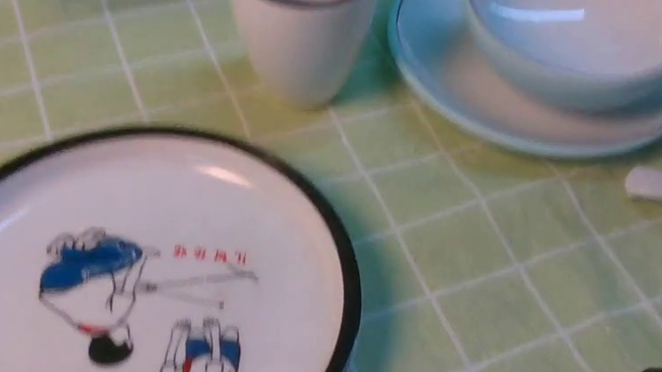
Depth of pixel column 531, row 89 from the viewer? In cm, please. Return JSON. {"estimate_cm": 42.4}
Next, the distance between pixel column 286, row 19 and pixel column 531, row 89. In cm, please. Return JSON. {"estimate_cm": 13.7}
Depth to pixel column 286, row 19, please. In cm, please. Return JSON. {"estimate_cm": 38.1}
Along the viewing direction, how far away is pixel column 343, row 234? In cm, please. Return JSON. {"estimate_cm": 36.0}
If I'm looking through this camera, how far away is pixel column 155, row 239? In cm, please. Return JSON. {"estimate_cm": 37.4}
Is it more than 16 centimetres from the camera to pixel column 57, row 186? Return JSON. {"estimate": true}
